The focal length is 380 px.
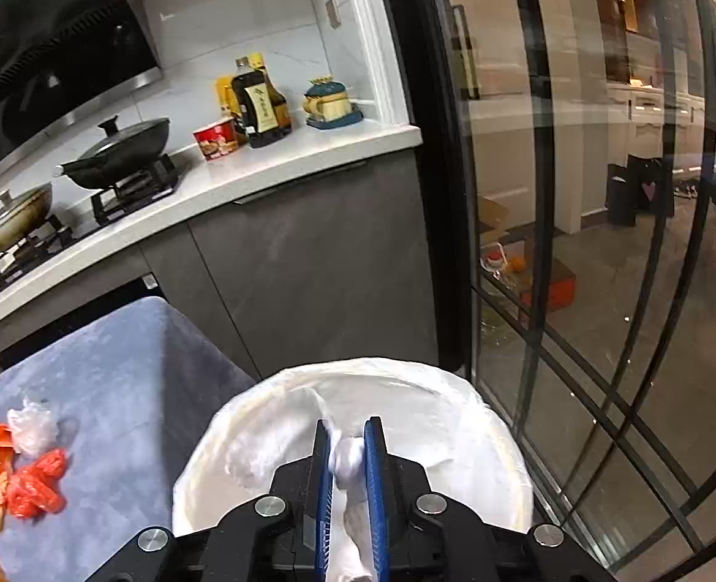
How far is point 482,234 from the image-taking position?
2.564 ft

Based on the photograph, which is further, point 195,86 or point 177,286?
point 195,86

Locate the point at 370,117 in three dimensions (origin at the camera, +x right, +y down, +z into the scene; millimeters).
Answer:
(35, -466, 943)

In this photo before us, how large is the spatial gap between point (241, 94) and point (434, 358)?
0.95 meters

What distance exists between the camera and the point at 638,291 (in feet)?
1.30

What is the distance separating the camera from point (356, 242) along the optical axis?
869mm

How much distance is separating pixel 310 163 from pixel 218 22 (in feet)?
2.50

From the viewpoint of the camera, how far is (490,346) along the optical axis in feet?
2.97

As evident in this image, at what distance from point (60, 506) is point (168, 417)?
0.490 ft

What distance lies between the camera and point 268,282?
849 mm

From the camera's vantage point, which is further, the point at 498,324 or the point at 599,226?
the point at 498,324

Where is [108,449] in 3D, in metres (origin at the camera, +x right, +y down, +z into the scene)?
(-0.241, 0.144, 0.283)

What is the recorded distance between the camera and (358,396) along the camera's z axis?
0.32 meters

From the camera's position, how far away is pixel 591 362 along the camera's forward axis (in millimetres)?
530

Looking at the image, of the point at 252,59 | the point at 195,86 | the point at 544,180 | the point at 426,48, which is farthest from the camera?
the point at 195,86

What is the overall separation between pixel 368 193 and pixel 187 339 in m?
0.50

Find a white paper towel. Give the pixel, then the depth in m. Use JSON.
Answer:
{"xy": [348, 466], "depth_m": 0.108}

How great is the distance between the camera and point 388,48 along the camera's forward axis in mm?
719
